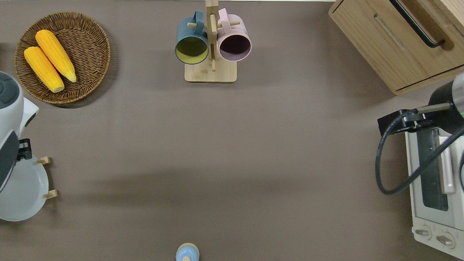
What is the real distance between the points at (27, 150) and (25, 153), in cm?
1.4
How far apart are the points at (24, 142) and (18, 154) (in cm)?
5.3
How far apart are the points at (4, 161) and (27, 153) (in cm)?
24.0
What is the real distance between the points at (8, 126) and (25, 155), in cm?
23.9
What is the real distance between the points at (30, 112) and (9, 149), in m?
0.149
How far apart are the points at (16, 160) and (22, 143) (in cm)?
5.7
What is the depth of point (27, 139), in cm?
58.0
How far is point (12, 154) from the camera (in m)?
0.390
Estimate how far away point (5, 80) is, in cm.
37.9
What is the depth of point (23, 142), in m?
0.572
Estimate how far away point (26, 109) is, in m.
0.512
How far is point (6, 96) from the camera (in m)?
0.369
